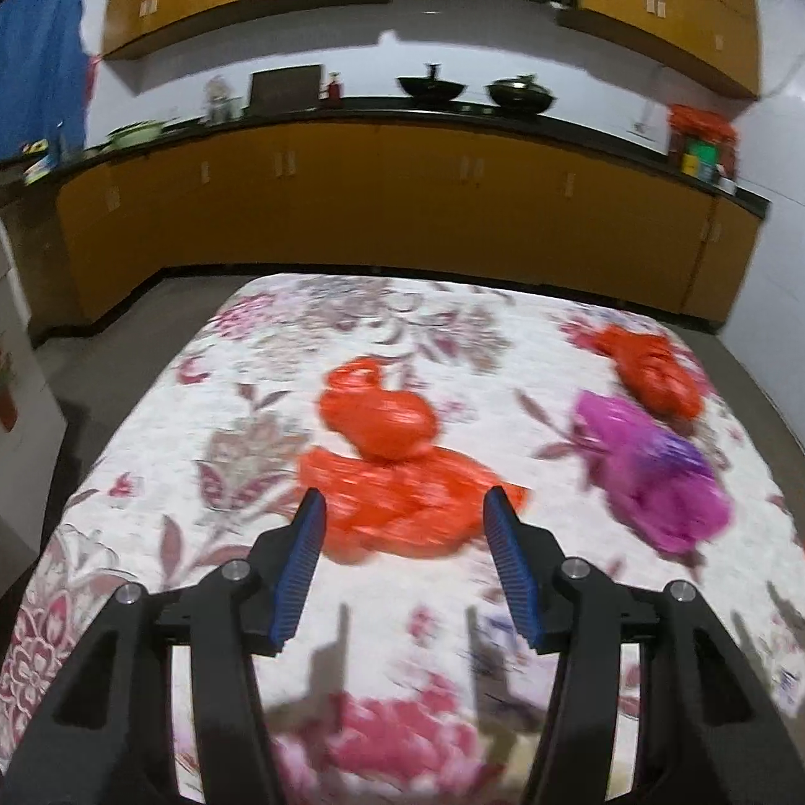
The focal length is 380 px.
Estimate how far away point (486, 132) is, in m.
1.17
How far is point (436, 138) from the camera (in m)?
1.20
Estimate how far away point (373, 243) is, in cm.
151.7
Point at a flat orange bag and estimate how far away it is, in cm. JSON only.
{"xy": [396, 502], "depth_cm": 18.3}
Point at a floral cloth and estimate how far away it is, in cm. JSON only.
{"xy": [260, 384], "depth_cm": 27.6}
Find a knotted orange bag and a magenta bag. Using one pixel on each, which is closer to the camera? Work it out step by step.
Knotted orange bag: at (378, 422), depth ≈ 20.4 cm
Magenta bag: at (650, 471), depth ≈ 17.7 cm
Compare the depths: 17.7 < 20.4
Closer: magenta bag
